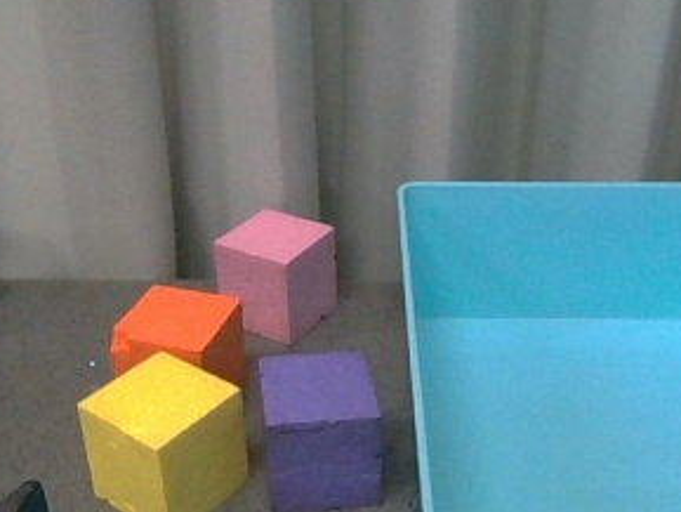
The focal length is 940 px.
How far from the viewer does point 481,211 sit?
614 millimetres

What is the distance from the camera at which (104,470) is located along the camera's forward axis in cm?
47.0

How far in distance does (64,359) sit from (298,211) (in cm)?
19.4

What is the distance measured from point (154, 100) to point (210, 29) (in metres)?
0.064

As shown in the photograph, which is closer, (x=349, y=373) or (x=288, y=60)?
(x=349, y=373)

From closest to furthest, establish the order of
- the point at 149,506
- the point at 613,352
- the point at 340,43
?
the point at 149,506 → the point at 613,352 → the point at 340,43

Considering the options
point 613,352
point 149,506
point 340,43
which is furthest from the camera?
point 340,43

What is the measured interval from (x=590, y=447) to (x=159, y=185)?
13.99 inches

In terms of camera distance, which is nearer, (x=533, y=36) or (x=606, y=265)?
(x=606, y=265)

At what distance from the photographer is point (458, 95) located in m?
0.650

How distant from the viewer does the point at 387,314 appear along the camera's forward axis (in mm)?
660

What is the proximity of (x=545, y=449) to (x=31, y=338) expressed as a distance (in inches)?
13.58

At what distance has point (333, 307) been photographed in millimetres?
665

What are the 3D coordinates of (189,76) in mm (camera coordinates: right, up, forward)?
(-106, 125, 666)

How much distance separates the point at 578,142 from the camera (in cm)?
69.1

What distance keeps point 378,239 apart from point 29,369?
27.6 cm

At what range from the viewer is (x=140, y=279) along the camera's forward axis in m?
0.707

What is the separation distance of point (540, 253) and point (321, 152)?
0.178 m

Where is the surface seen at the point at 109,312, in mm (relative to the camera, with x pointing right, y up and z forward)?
(-163, -40, 660)

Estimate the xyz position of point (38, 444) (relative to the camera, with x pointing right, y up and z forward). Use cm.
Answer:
(-17.2, -10.8, 53.2)

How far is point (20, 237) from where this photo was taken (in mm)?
703

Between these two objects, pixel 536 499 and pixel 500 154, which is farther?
pixel 500 154

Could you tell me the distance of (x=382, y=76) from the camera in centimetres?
67.2
